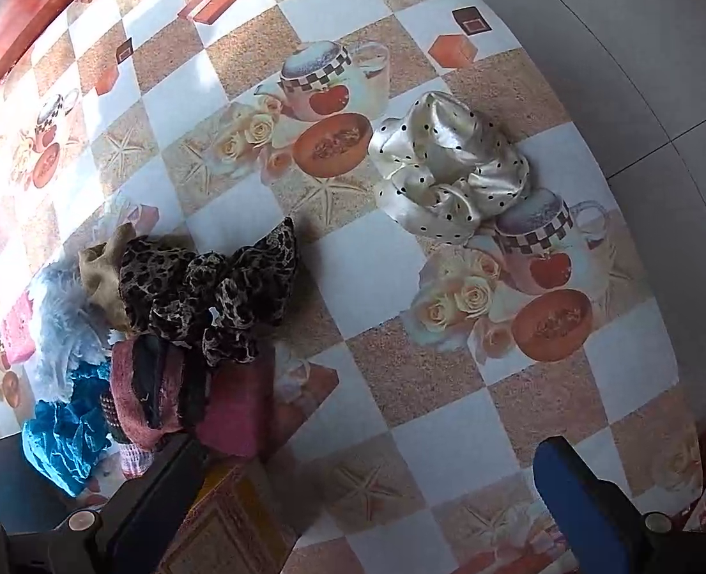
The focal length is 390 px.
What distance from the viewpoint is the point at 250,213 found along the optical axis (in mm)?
248

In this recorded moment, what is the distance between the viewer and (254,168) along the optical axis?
0.248 metres

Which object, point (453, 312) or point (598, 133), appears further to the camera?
point (598, 133)

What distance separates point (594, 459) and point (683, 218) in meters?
0.806

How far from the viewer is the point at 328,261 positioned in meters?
0.239

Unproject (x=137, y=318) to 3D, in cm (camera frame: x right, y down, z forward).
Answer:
(-12.2, 1.5, 19.9)

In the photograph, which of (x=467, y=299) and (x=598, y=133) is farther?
(x=598, y=133)

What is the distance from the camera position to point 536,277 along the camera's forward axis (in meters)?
0.215

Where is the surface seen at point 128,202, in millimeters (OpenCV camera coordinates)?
(-174, -68, 267)

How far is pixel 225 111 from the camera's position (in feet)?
0.824

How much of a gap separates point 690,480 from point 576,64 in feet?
2.923

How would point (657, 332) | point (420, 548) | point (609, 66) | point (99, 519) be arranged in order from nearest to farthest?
point (99, 519) < point (657, 332) < point (420, 548) < point (609, 66)

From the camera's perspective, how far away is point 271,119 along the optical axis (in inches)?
9.64

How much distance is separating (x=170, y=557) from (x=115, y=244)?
0.175 m

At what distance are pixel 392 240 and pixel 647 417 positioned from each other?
0.206 m

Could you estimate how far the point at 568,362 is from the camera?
210 mm

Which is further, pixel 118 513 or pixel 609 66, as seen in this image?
pixel 609 66

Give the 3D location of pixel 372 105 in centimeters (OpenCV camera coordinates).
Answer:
(1.1, -11.6, 23.3)

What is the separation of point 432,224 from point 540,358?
10.7 cm

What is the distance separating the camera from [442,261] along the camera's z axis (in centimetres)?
22.6

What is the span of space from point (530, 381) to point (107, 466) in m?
0.349

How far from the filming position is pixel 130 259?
0.203m

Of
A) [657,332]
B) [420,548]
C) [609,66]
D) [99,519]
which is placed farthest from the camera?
[609,66]
